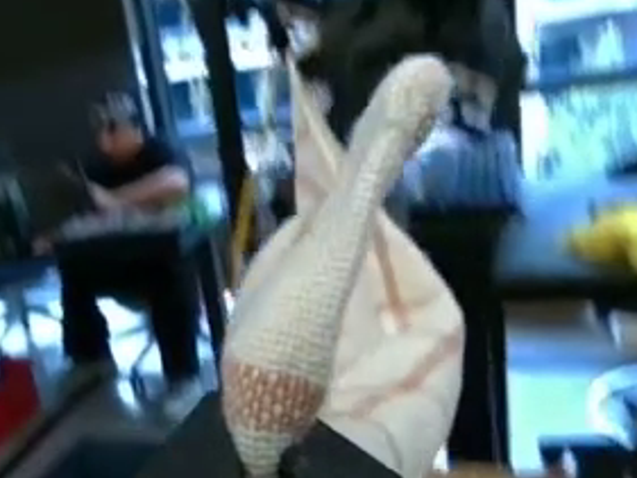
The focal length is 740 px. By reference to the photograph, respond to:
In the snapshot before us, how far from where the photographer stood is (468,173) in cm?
123.1

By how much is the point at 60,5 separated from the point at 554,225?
8.908 ft

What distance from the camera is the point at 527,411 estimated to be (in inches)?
99.01

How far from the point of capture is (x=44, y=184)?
2468 millimetres

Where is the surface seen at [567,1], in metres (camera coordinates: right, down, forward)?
(0.961, -0.939, 3.254)

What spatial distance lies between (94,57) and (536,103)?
1929 millimetres

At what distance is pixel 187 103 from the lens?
133.93 inches

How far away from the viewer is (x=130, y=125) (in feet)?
9.614

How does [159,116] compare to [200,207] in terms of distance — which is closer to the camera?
[200,207]

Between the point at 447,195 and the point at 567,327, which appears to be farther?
the point at 567,327

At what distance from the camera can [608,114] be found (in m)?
3.310

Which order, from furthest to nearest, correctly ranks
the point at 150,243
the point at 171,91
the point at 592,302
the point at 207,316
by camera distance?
the point at 171,91 → the point at 207,316 → the point at 150,243 → the point at 592,302

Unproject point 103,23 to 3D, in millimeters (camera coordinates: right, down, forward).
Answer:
(-969, -968, 3256)

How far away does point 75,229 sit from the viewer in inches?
90.31

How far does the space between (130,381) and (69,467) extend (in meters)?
2.237

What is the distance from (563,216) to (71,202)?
1740mm

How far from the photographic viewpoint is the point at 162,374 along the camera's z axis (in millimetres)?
2984

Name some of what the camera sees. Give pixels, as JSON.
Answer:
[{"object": "towel", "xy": [336, 320]}]
